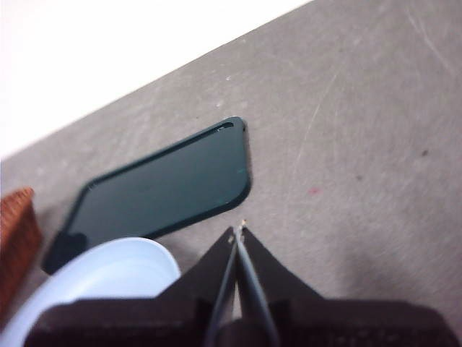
Q: how much do we translate the arm in the plane normal to the approach direction to target the plate at (108, 278)
Measure in millimeters.
A: 121 mm to the left, 132 mm down
Q: Should the end effector go left or right so it's aligned with the black tray at (162, 184)?
A: Left
